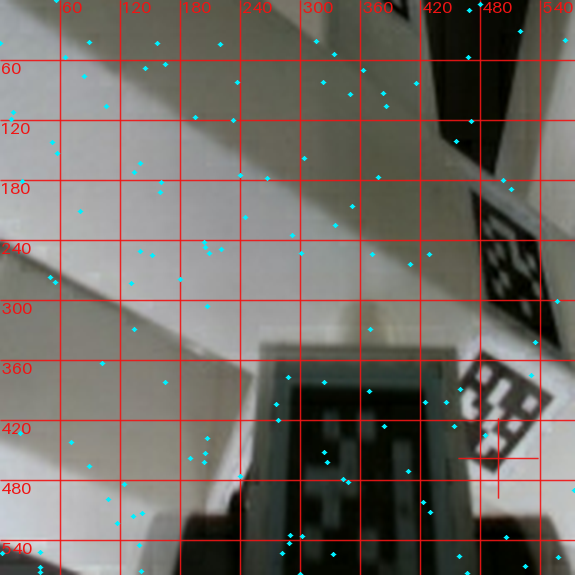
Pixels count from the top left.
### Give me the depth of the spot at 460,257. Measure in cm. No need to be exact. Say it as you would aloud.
Eleven centimetres

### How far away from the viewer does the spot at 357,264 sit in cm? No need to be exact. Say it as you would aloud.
Ten centimetres

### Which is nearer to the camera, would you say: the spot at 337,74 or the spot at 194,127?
The spot at 194,127

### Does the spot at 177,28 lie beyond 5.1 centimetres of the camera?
Yes

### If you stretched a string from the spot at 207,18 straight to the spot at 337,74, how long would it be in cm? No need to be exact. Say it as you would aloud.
Three centimetres

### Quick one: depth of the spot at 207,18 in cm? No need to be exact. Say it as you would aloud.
Ten centimetres

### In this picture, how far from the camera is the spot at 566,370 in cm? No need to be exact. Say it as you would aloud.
Eleven centimetres

